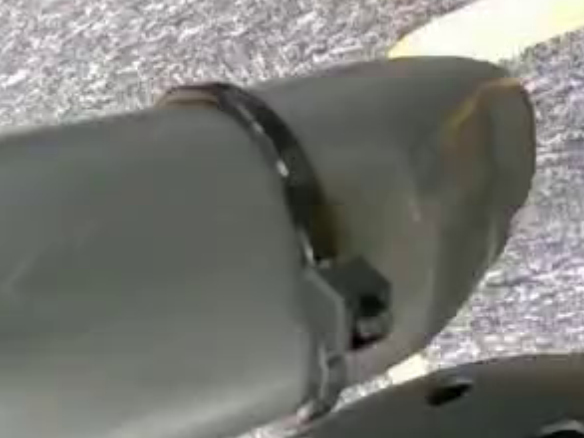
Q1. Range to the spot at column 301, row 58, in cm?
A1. 67.9 cm

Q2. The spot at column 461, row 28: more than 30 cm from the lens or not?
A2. yes

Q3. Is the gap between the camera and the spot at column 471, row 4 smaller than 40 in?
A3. yes

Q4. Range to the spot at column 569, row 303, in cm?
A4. 66.6 cm

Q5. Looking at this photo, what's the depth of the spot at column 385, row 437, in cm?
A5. 14.7 cm

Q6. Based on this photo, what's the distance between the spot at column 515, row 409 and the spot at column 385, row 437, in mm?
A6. 23 mm

